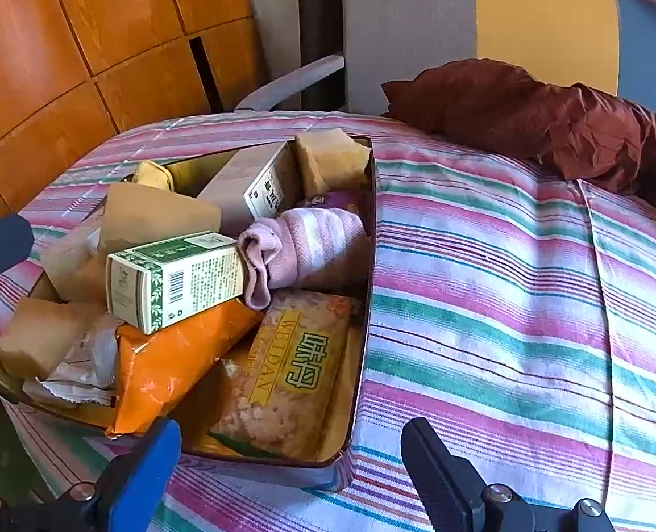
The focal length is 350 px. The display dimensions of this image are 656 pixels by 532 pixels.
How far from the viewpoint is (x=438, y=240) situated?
0.26 m

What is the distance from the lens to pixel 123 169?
501mm

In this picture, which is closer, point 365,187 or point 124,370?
point 124,370

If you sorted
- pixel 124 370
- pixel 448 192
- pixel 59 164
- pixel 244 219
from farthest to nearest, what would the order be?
pixel 59 164 > pixel 448 192 > pixel 244 219 > pixel 124 370

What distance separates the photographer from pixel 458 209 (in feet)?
0.95

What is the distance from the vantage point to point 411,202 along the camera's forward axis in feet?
0.98

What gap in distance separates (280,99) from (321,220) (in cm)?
64.3

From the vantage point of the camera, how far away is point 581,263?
235 millimetres

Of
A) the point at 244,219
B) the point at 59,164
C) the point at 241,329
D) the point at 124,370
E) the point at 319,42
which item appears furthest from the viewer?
the point at 319,42

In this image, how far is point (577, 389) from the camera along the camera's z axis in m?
0.16

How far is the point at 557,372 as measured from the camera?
0.17 m

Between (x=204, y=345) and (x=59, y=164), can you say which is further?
(x=59, y=164)

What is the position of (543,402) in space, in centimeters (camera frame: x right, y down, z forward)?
(12.7, 7.1, 16.3)

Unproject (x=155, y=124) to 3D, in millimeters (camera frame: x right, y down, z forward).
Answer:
(-355, -321, 645)

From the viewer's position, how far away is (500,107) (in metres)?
0.31

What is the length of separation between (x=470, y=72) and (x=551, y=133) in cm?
12.9

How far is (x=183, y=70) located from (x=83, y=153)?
0.45 meters

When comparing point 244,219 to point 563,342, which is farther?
point 244,219

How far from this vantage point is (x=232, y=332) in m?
0.19

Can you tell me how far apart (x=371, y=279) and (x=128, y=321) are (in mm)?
115

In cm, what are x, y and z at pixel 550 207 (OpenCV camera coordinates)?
(22.0, -6.7, 29.4)

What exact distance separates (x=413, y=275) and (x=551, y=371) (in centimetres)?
11.5

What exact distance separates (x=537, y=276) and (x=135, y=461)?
0.907ft
